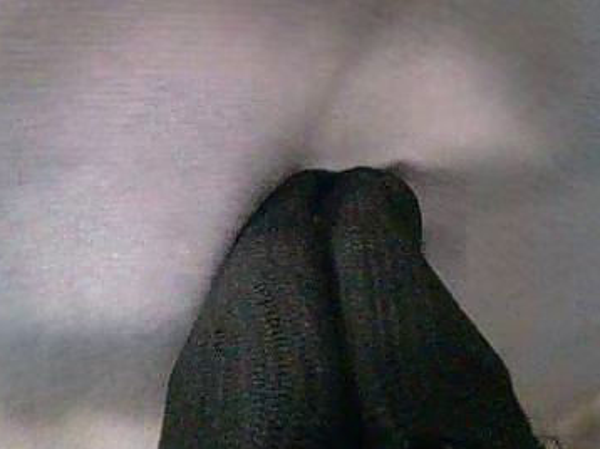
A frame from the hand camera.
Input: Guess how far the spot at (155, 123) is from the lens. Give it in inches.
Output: 2.9 inches
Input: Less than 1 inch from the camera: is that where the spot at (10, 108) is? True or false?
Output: false
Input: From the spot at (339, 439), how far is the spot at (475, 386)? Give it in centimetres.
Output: 1.3 centimetres
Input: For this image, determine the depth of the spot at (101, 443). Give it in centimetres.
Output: 8.9 centimetres
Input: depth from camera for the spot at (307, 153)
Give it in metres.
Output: 0.087 metres
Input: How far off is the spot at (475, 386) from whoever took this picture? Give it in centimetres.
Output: 6.3 centimetres
